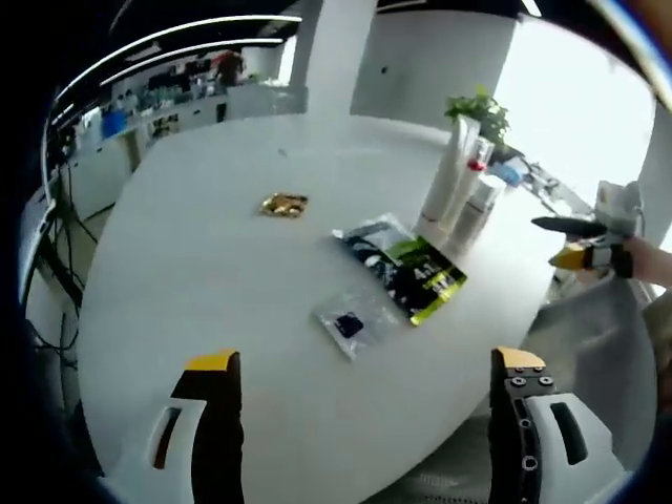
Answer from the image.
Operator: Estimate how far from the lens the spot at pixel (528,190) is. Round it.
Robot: Its depth is about 32 inches.
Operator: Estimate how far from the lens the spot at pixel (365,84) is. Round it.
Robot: Its depth is about 96 inches.
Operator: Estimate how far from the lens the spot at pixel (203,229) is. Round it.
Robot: Its depth is about 10 inches.
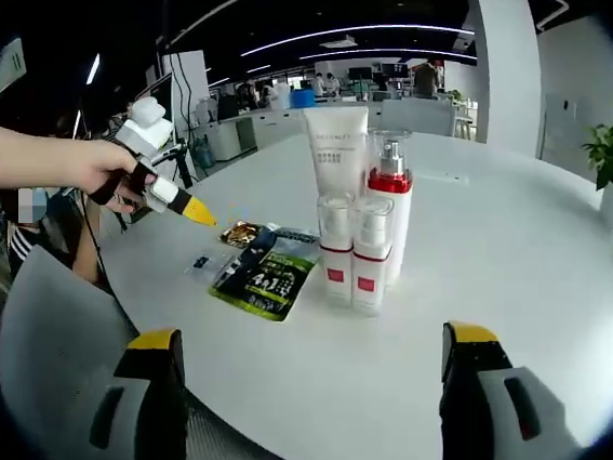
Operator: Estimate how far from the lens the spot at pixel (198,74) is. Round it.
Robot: Its depth is about 133 inches.
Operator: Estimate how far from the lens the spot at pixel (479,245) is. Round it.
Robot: Its depth is about 10 inches.
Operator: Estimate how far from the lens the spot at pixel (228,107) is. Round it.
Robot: Its depth is about 123 inches.
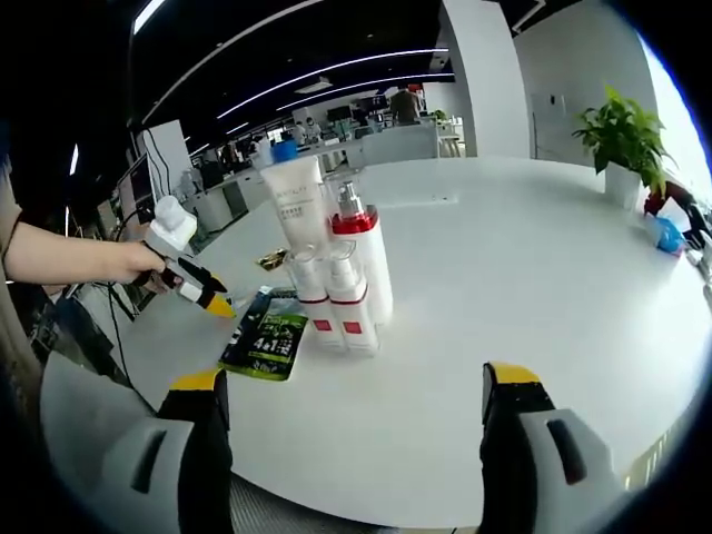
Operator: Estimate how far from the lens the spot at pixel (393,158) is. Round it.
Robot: Its depth is about 45 inches.
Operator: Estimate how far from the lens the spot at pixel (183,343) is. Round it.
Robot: Its depth is about 11 inches.
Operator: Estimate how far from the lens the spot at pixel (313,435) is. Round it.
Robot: Its depth is about 6 inches.
